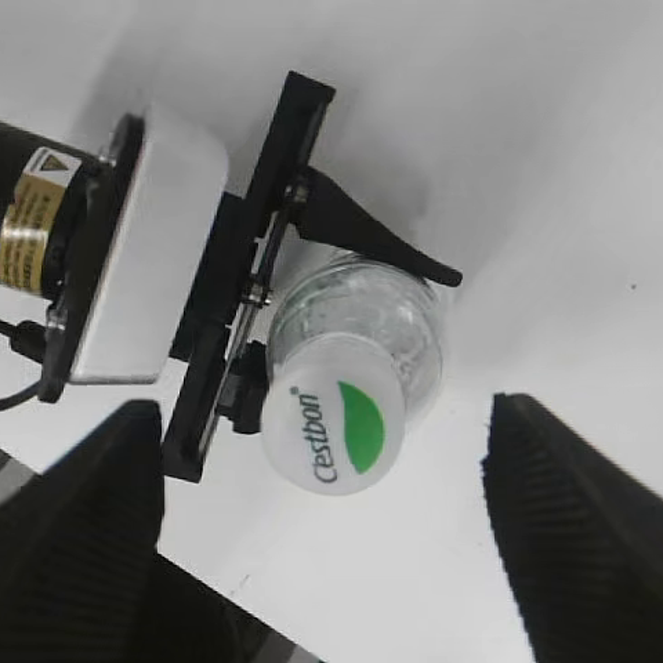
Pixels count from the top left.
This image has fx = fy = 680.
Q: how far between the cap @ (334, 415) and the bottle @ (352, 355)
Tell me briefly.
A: Best guess: 0.6 inches.
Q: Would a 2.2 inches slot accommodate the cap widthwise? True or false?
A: true
